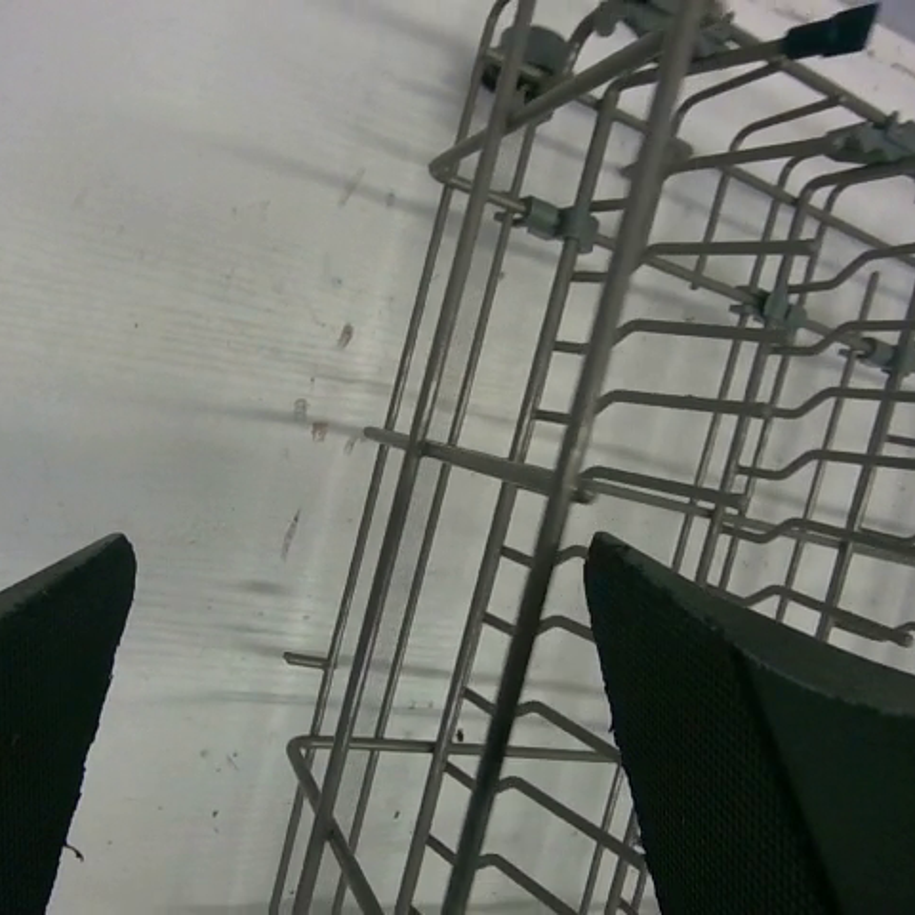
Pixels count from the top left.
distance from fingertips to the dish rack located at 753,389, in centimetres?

25.5

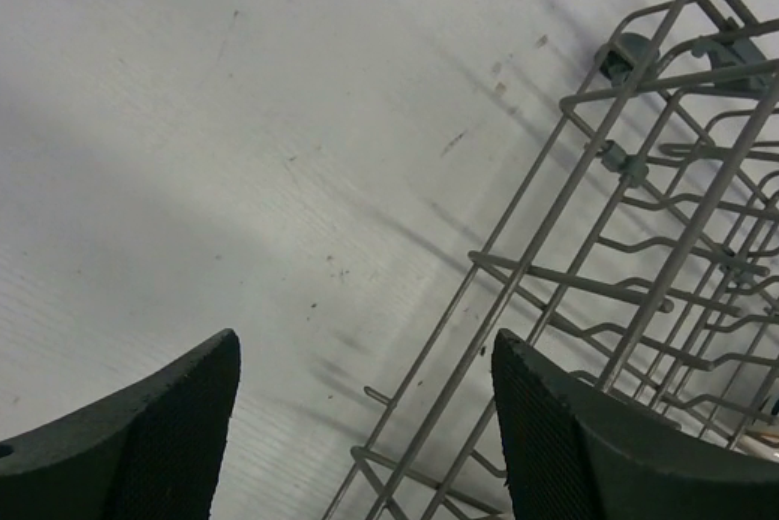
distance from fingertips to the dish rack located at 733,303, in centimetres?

32.8

